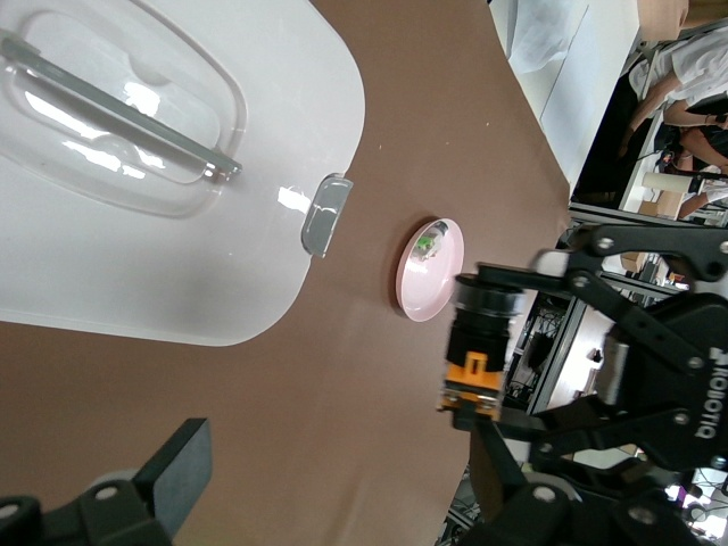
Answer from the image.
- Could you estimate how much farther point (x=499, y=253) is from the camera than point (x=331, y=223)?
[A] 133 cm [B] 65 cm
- [B] 65 cm
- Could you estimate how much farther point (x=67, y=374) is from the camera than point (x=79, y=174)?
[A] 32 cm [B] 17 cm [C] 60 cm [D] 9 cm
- [B] 17 cm
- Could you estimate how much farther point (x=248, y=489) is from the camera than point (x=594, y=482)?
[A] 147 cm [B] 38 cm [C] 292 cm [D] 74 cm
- [B] 38 cm
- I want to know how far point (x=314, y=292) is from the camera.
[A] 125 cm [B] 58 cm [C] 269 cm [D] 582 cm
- [B] 58 cm
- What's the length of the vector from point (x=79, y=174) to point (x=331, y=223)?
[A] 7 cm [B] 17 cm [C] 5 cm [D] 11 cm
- [B] 17 cm
